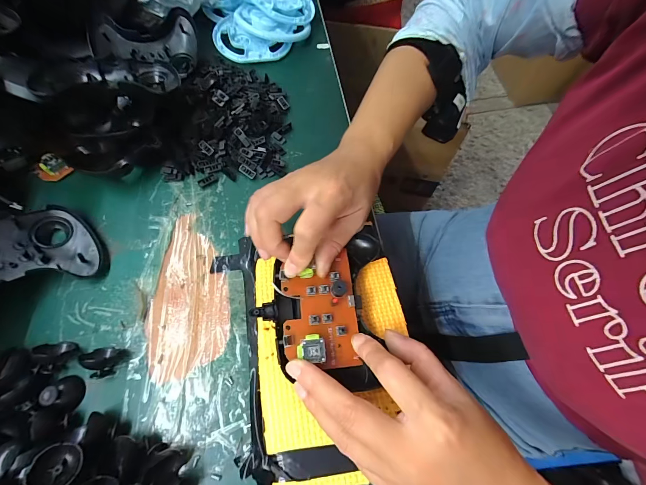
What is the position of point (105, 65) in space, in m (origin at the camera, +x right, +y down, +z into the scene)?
(-0.237, -0.193, 0.320)

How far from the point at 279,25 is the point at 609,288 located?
1.475ft

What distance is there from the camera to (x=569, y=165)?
192 millimetres

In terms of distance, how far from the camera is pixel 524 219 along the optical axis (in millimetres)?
210

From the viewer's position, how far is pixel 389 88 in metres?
0.28

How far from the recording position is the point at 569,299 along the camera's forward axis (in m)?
0.19

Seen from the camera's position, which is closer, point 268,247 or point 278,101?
point 268,247

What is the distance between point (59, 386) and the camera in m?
0.23

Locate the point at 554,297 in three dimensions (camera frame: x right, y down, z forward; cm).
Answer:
(15.3, 3.6, 19.5)

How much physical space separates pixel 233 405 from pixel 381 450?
0.12 m

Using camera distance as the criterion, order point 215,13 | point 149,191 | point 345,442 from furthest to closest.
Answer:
point 215,13 → point 149,191 → point 345,442

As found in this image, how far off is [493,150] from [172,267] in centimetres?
136.7

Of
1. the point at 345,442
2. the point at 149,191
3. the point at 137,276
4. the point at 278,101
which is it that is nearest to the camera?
the point at 345,442

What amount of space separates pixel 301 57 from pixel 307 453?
1.456ft

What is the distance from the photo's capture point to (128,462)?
0.20 meters

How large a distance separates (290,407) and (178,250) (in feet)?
0.58

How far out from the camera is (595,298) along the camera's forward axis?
17.9 cm

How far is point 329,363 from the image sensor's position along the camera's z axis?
0.697ft

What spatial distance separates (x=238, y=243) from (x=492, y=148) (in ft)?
4.32

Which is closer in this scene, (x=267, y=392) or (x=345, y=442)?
(x=345, y=442)

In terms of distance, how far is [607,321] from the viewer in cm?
17.3

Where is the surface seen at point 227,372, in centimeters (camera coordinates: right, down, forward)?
(-7.8, 10.6, 24.0)

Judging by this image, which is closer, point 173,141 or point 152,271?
point 152,271
